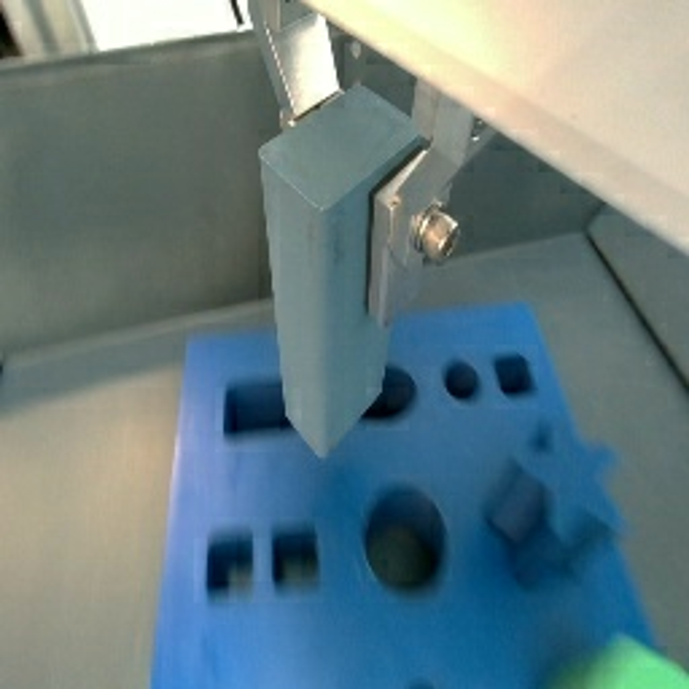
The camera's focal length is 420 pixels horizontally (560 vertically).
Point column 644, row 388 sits 12.2 inches from the camera.
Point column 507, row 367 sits 10.6 inches from the camera.
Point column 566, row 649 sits 7.4 inches from the camera.
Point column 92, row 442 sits 11.5 inches from the camera.
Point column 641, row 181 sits 2.5 inches from the camera.
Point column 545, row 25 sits 2.6 inches from the camera.
